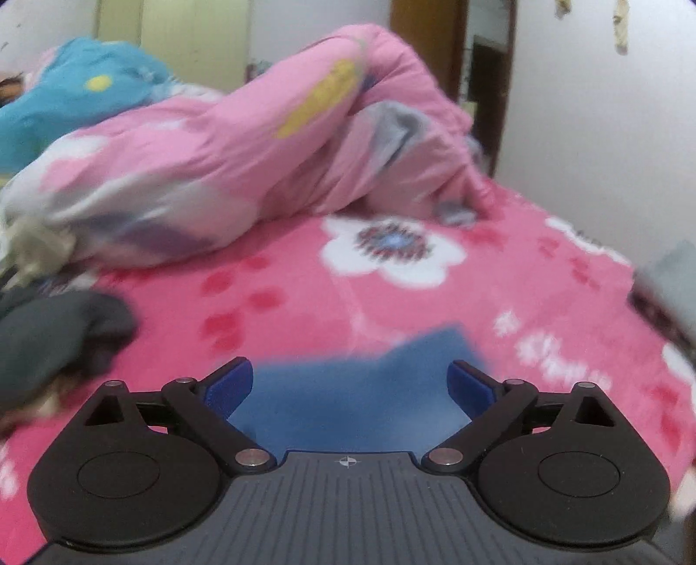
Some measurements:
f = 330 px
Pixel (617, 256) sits 593 mm from the camera.
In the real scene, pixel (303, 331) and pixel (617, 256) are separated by 740 mm, point to point.
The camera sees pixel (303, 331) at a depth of 356 mm.
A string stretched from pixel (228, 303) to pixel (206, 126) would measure 241 mm.
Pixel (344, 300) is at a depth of 408 mm.
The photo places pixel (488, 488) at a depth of 47 mm.
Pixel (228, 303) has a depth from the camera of 387 mm.
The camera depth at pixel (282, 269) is 457 mm.
